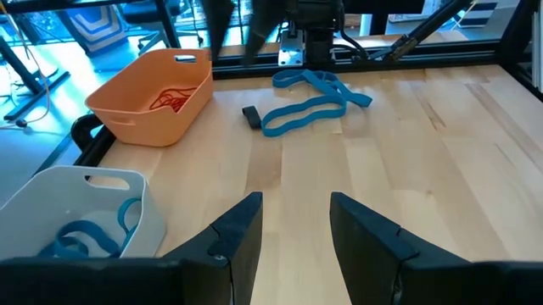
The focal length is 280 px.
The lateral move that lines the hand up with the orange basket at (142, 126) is 203 mm to the left.
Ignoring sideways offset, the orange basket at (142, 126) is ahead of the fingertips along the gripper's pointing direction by 290 mm.
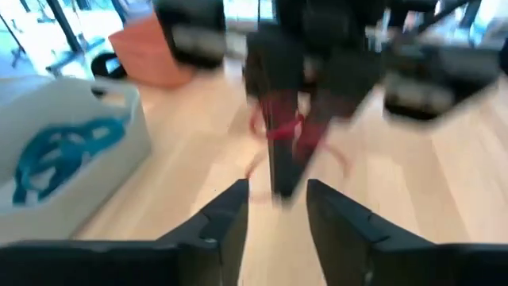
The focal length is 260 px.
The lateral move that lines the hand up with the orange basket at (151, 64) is 182 mm to the left.
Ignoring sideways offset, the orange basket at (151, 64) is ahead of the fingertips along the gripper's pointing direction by 337 mm.
